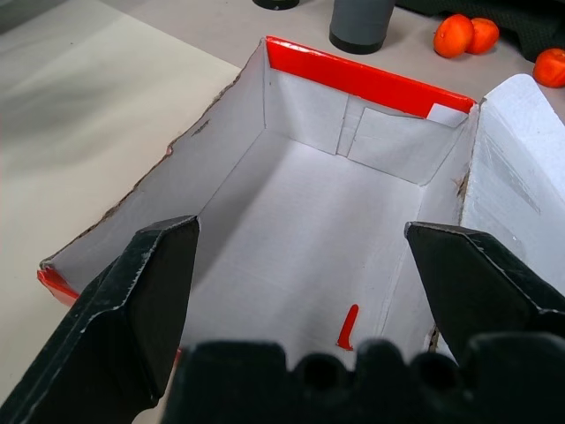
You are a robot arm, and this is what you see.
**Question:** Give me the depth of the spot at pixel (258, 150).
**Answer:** about 28.7 cm

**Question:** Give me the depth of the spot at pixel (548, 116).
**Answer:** about 20.8 cm

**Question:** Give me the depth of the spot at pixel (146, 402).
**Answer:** about 6.5 cm

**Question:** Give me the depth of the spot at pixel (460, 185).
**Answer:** about 18.5 cm

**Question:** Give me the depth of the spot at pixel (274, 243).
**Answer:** about 23.5 cm

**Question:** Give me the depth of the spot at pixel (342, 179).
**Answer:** about 27.1 cm

